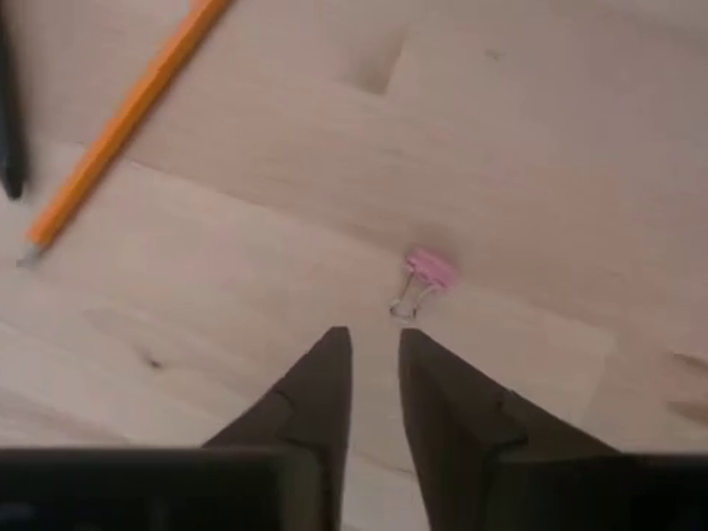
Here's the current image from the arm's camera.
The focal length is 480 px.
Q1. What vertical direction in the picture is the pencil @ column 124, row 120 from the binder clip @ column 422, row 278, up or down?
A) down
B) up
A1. B) up

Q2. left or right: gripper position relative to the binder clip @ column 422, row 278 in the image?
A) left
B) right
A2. A) left

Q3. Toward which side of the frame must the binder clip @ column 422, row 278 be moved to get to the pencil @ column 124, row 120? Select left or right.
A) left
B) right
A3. A) left

